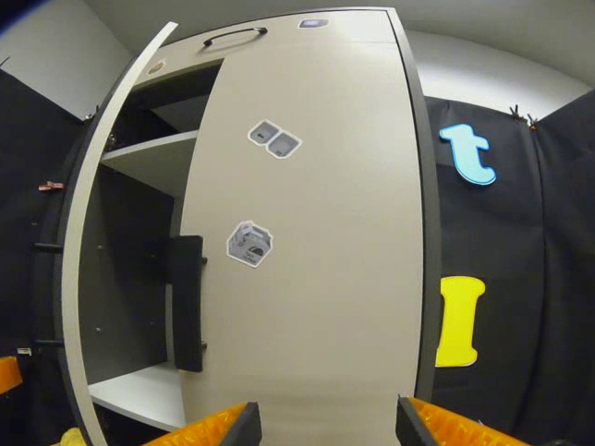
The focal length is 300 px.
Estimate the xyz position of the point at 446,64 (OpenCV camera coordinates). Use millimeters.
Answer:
(689, -940, 1124)

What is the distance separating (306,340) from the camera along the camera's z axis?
0.787 ft

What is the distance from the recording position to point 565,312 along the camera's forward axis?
2.023 feet

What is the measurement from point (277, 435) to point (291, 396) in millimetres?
58

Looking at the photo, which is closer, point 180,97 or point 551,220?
point 180,97

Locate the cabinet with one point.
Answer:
(321, 19)

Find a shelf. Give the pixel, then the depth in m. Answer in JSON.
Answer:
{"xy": [151, 153], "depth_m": 0.430}

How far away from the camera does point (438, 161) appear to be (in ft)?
2.99

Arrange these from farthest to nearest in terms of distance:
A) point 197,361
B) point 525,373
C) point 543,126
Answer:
point 543,126 > point 525,373 > point 197,361

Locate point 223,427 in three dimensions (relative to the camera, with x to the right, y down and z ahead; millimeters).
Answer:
(-37, 101, 98)

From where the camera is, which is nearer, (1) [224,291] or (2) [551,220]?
(1) [224,291]

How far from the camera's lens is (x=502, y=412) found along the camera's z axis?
0.64m

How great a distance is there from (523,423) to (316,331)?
1.09 metres

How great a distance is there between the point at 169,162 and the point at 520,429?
1394 mm

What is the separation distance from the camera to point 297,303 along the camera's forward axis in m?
0.25

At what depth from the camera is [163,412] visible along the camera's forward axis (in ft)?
0.98

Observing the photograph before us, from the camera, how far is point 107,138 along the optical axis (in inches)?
16.72

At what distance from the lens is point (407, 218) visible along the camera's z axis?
0.25m

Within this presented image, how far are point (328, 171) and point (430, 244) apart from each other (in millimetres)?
121
